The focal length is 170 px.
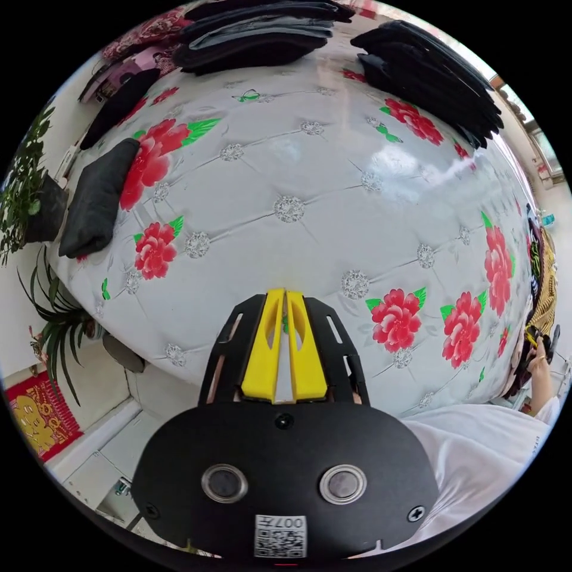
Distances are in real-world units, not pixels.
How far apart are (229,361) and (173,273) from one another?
177 mm

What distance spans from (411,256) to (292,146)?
21.9 centimetres

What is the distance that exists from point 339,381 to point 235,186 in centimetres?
22.8

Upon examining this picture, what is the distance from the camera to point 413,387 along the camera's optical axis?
0.191m

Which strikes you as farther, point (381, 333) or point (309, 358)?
point (381, 333)

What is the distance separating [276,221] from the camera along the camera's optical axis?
18.6 cm

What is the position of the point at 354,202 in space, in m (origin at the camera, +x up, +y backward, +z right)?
(0.110, -0.185, 0.084)

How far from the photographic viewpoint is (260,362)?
7.1 cm

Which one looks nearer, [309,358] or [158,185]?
[309,358]

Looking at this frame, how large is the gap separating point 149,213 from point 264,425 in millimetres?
294

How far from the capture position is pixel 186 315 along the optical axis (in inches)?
7.40

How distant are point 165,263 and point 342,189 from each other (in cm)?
24.9

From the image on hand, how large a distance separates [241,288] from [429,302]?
0.257 m

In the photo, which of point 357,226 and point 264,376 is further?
point 357,226

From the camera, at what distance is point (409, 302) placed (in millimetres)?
189

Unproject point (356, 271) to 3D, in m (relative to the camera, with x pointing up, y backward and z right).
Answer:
(0.023, -0.188, 0.081)

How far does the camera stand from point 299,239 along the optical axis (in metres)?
0.187

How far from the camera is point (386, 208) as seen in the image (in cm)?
18.5

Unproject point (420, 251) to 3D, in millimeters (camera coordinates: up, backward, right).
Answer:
(54, -187, 184)

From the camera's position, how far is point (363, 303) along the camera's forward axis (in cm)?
19.0

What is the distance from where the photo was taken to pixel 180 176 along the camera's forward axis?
183mm
